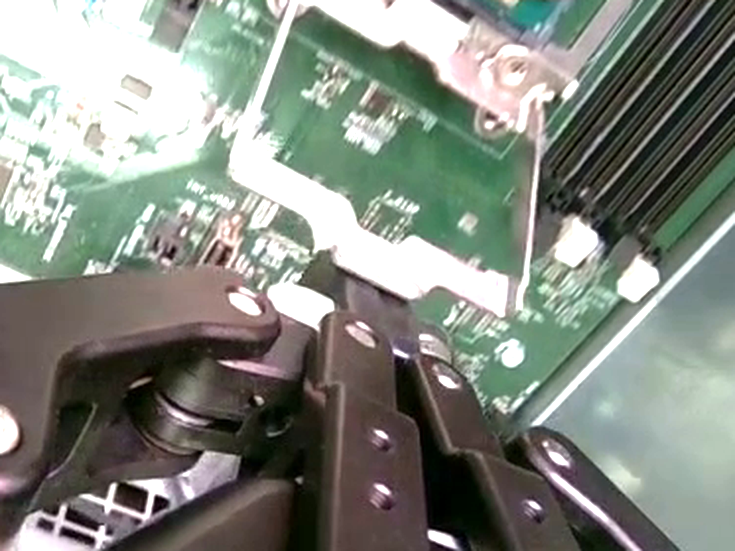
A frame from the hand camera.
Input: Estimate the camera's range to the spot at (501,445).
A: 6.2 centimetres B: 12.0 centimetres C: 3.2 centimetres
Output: B
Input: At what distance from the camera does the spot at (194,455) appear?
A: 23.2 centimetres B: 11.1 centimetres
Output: B
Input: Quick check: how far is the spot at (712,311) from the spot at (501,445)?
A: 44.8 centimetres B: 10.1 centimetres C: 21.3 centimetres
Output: B
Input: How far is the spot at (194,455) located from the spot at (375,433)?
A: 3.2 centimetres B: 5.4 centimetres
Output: A
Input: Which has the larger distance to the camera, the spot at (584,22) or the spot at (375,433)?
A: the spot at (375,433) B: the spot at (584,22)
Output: B
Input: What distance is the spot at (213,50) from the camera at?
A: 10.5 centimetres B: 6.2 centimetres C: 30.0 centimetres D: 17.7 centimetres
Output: D
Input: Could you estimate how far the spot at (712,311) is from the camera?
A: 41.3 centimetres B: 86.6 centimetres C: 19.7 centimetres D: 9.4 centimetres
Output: C
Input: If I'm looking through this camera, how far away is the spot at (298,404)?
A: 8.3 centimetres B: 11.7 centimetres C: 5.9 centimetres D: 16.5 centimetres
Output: B
